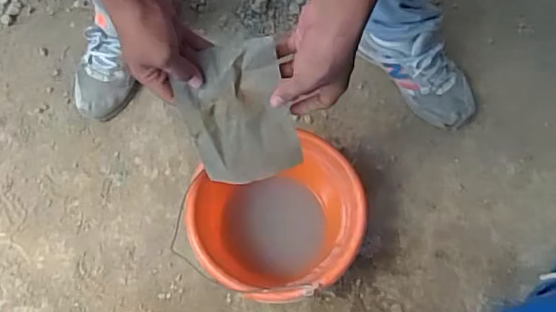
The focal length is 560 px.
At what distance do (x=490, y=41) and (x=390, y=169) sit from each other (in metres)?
0.326

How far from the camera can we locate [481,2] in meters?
1.083

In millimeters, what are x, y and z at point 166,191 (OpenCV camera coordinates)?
(-189, 59, 945)

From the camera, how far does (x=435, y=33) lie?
92.5 cm

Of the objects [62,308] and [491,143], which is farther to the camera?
[491,143]

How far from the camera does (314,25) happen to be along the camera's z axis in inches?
19.28

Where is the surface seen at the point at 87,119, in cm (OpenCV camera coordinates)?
(-34.0, -6.4, 97.5)

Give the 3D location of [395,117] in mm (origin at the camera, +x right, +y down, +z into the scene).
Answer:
(203, -69, 1002)

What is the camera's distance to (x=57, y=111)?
98.1cm

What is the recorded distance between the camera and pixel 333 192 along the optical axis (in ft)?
2.816

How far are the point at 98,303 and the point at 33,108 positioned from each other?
14.34 inches

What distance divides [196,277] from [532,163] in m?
0.591

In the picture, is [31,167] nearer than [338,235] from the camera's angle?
No

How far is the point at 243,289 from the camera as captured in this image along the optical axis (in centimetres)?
75.7

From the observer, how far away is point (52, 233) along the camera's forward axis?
3.016 ft

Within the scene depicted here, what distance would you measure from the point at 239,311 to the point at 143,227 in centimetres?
20.5

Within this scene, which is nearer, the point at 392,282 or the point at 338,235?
the point at 338,235

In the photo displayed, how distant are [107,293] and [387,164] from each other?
507 millimetres

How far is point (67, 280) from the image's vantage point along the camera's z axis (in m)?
0.903

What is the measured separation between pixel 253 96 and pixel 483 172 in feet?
1.849

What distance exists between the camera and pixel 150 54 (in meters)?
0.495
